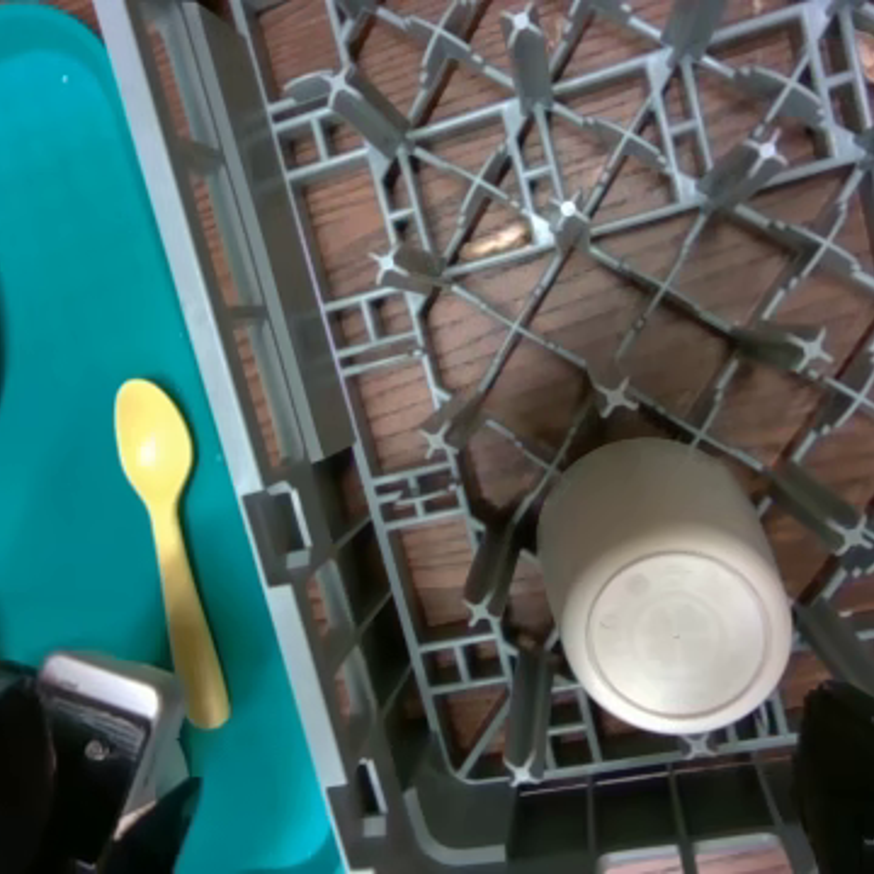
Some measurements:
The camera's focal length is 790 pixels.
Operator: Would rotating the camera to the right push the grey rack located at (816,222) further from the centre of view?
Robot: no
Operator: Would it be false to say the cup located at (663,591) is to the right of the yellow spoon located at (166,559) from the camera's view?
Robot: no
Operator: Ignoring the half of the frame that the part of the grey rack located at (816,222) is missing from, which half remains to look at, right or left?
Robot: right
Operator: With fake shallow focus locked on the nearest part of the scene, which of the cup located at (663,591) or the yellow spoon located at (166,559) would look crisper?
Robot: the cup
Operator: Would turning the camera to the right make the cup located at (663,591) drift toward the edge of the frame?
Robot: no
